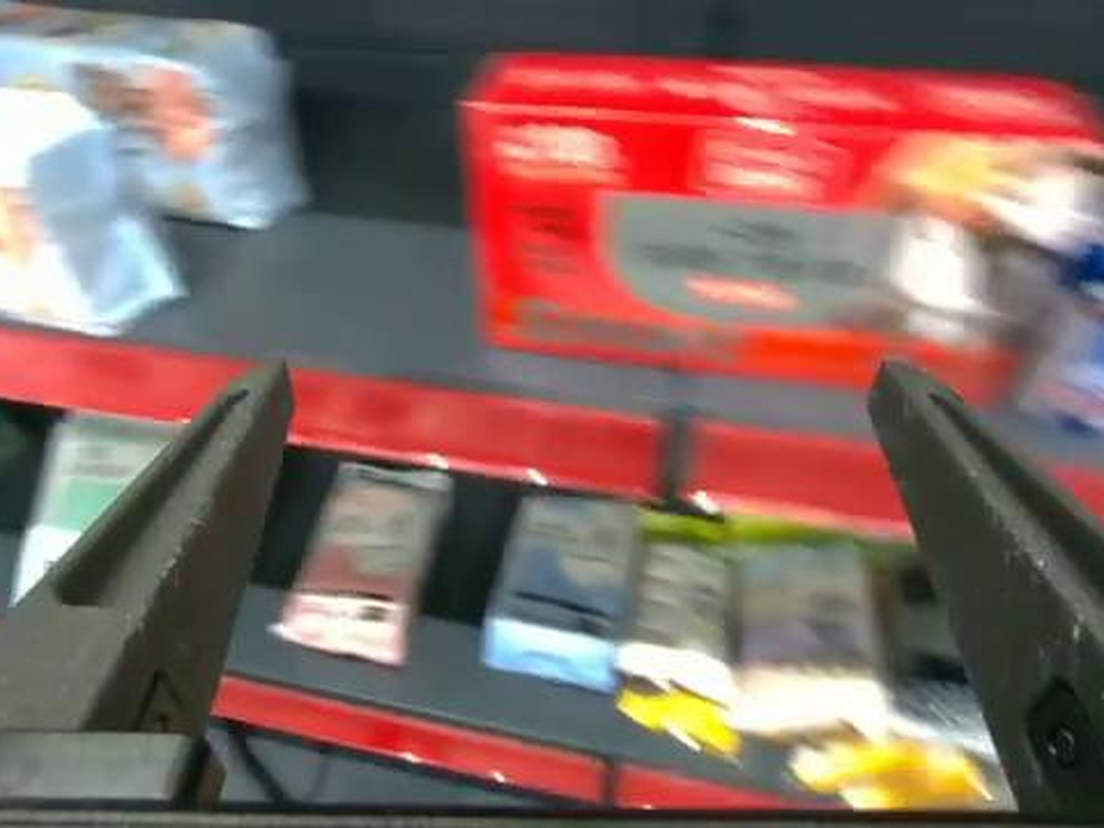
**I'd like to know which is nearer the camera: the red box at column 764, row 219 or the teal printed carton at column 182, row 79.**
the red box

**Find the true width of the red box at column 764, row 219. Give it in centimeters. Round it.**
13 centimeters

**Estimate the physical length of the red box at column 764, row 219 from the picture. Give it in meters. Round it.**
0.23 meters

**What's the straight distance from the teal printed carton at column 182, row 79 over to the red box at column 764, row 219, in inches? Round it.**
12 inches

